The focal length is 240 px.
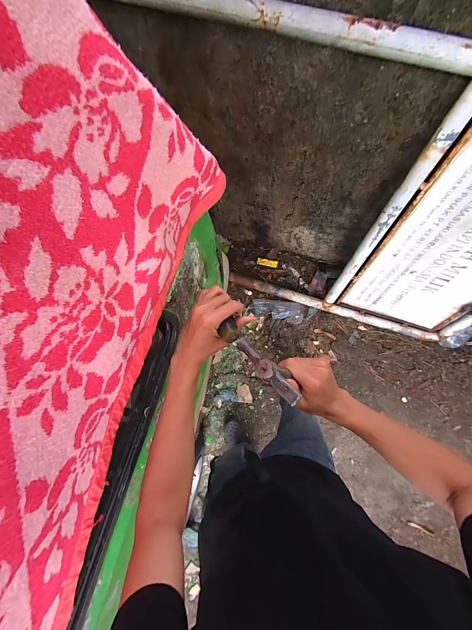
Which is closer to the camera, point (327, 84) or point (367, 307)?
point (327, 84)

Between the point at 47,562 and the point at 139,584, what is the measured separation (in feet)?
0.363

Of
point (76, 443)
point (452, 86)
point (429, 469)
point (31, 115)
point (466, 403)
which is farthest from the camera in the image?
point (466, 403)

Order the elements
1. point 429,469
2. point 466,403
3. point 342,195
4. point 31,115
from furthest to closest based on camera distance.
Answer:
point 466,403, point 342,195, point 429,469, point 31,115

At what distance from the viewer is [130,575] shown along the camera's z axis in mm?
278

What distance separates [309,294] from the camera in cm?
143.8

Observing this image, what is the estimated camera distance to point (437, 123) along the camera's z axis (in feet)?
2.300

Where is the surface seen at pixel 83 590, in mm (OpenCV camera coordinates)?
(-222, 402, 356)

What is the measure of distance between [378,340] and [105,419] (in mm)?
1416

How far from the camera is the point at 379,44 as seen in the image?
0.576 metres

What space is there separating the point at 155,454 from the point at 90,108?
41.0 cm

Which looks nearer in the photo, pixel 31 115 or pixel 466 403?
pixel 31 115

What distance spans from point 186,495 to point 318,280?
1297 mm

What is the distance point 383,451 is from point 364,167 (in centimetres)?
94.2

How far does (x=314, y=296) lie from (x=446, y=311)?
0.611m

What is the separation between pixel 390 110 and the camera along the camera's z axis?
724 mm

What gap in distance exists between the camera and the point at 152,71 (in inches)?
31.69

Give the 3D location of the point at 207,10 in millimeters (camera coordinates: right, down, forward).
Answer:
(-73, -769, 616)

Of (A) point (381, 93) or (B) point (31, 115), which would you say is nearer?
(B) point (31, 115)

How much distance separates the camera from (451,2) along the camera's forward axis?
1.732 feet

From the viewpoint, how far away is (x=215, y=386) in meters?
1.333

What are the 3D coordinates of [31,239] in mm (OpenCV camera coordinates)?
(-154, -57, 184)

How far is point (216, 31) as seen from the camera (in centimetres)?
68.2
